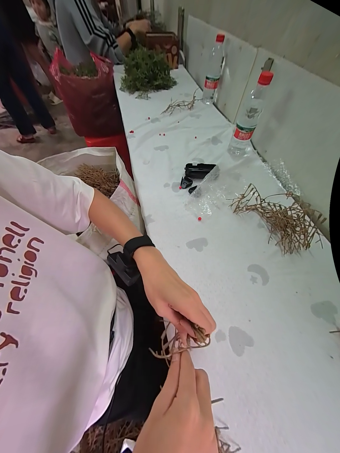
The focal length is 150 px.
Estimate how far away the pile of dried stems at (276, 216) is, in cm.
39.8
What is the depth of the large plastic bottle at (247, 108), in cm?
47.5
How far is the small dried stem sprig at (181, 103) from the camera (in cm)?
71.5
